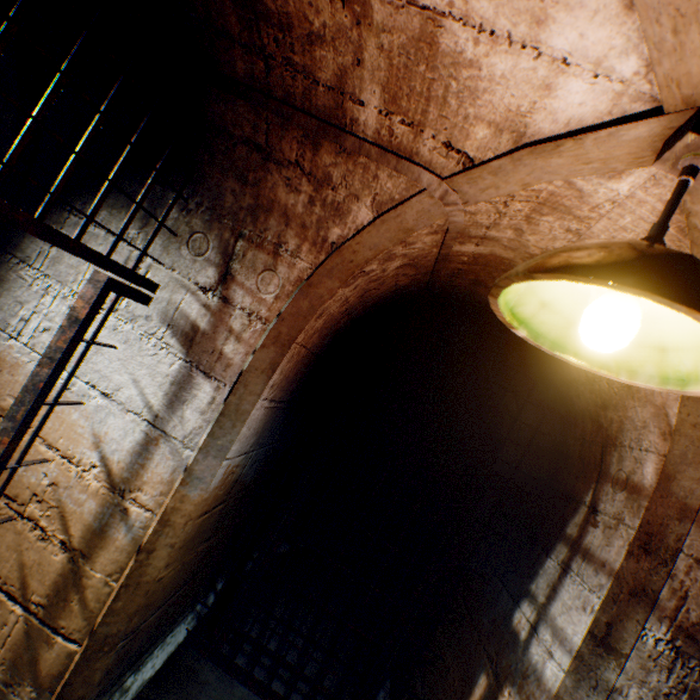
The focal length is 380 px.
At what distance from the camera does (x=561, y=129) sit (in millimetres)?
1031

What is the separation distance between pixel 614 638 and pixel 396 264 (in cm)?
179

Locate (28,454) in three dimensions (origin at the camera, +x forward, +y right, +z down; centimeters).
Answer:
(176, -152, 50)

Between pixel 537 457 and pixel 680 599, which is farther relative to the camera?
pixel 537 457

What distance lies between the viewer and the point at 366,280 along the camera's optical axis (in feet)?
6.26

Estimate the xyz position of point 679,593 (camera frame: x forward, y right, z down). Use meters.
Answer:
(1.46, 1.27, 0.94)

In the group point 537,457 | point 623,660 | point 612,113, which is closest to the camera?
point 612,113

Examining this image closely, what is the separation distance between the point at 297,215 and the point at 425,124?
0.63m

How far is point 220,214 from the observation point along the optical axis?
1.73m

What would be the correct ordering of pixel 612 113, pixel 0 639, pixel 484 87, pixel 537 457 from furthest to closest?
1. pixel 537 457
2. pixel 0 639
3. pixel 484 87
4. pixel 612 113

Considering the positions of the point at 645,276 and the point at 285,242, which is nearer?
the point at 645,276

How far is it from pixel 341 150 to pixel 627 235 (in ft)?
3.30

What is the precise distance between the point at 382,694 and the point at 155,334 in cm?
339

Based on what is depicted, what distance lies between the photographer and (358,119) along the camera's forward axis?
4.29 feet

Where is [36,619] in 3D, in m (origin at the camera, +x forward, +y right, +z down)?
(1.65, -1.41, 1.21)

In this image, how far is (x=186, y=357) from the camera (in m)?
1.76

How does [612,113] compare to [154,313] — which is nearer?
[612,113]

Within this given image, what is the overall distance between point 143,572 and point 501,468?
280 centimetres

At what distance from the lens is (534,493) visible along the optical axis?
8.36 ft

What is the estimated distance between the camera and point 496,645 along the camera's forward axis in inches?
80.9

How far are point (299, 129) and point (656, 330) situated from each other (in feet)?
4.25

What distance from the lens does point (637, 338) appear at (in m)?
0.91

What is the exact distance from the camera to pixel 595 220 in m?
1.29
